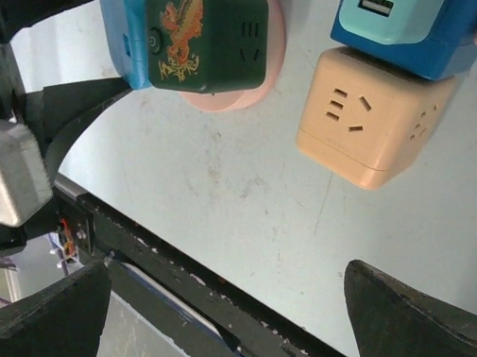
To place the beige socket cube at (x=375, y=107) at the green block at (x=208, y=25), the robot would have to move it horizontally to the left in the image.
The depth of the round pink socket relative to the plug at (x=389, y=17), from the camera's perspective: farther.
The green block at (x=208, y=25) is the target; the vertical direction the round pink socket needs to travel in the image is up.
